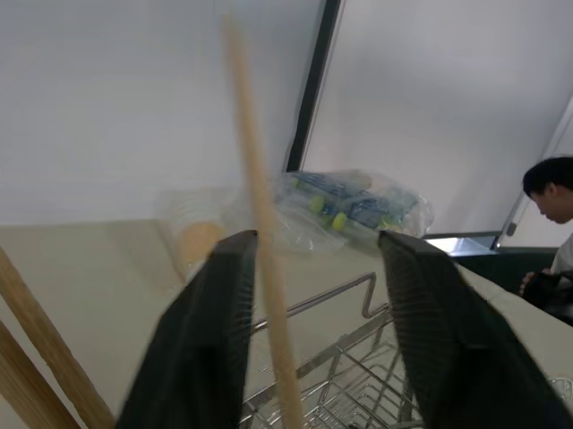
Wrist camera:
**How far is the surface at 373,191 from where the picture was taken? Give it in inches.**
28.9 in

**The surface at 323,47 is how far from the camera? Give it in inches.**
33.7 in

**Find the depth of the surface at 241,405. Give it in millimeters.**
76 mm

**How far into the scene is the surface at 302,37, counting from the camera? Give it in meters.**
0.832 m

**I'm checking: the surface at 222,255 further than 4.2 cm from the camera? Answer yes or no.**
Yes

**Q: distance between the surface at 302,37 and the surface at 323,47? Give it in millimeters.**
60 mm

